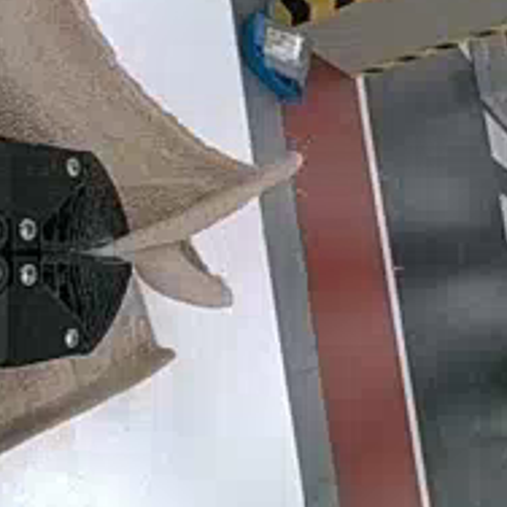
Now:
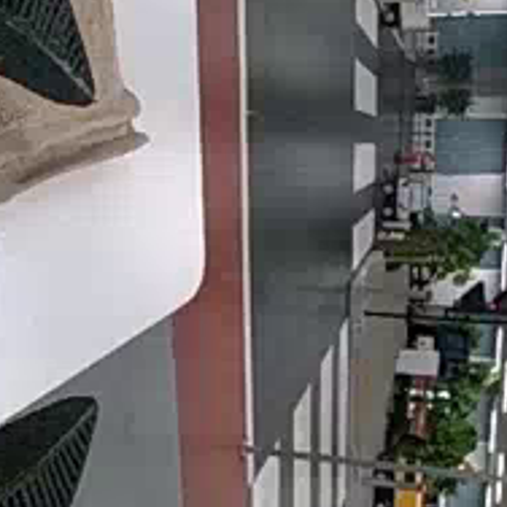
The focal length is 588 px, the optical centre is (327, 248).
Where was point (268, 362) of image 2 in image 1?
out of view
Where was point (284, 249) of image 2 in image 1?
[454, 403]
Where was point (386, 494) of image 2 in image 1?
out of view
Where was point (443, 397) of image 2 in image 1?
out of view
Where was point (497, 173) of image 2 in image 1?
out of view
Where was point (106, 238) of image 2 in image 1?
out of view
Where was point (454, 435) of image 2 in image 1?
out of view
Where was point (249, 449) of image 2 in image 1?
out of view
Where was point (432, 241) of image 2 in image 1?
out of view
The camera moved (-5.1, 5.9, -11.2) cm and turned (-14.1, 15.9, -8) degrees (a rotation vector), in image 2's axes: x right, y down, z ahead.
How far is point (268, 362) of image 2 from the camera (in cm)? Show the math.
Same point in image 1: out of view, so can't triangulate
Depth by eye: about 374.7 cm
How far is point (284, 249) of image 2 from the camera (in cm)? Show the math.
Same point in image 1: (454, 403)
Lens distortion: small
Corrected for the turn = (454, 403) rotated by (14.1, -15.9, 8) degrees = (275, 257)
Shift in x = 275 - 284 = -9 px, too small to triangulate
Depth by eye: about 403.9 cm
